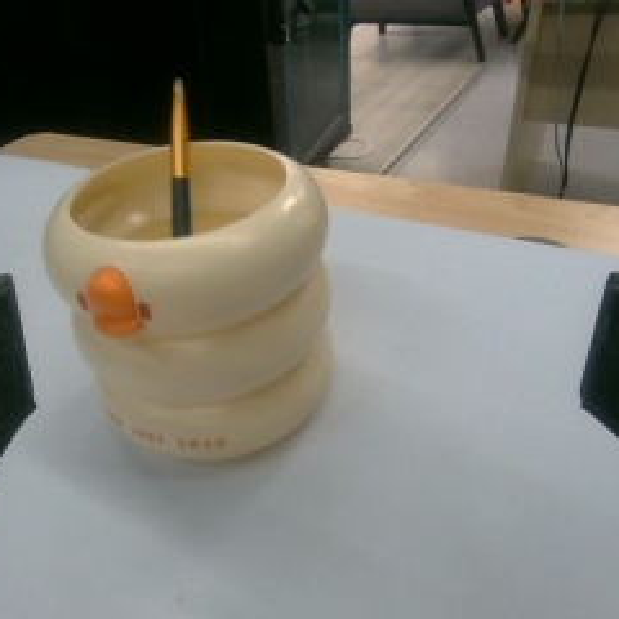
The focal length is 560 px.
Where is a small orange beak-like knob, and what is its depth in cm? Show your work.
Position in the image: (119, 315)
Opposite edges: (93, 277), (133, 333)
Span in pixels = sqrt((133 - 93)^2 + (333 - 277)^2) = 69 px
True span ≈ 2.1 cm
Distance = focal length * true span / span in pixels = 560 * 2.1 / 69 = 17.0 cm
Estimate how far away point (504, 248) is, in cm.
32.6
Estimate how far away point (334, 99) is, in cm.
196.3
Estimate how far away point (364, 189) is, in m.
0.448
